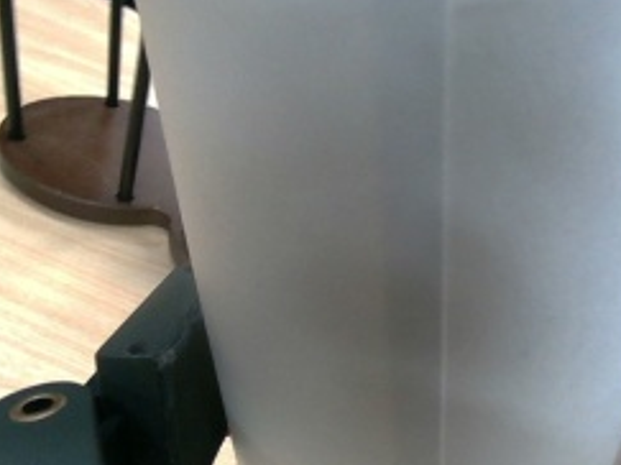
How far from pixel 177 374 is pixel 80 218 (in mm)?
223

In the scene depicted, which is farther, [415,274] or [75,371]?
[75,371]

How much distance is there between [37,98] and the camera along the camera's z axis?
0.348 metres

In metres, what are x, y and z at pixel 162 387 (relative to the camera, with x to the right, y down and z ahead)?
(-0.018, 0.019, 0.069)

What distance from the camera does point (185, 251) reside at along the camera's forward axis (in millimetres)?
266

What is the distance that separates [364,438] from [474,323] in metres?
0.019

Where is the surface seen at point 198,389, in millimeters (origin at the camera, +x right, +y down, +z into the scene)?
(-15, 21, 76)

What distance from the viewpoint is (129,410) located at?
0.070m

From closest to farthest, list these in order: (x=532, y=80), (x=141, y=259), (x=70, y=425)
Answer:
1. (x=532, y=80)
2. (x=70, y=425)
3. (x=141, y=259)

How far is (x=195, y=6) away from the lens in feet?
0.160

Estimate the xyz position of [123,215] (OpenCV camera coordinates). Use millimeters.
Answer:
(-87, -7, 275)

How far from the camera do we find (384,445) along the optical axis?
2.31 inches

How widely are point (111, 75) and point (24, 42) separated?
0.360 ft

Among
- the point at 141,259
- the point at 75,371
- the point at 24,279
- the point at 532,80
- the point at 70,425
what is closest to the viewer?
the point at 532,80

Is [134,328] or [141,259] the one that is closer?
[134,328]

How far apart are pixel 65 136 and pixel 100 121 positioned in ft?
0.087

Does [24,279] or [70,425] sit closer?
[70,425]

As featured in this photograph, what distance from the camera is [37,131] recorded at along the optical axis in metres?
0.300

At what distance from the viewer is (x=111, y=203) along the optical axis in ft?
0.897

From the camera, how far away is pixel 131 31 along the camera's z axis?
18.25 inches

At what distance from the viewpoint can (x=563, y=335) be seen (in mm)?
53

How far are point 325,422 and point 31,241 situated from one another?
23.0 cm

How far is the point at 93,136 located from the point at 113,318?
0.120 metres
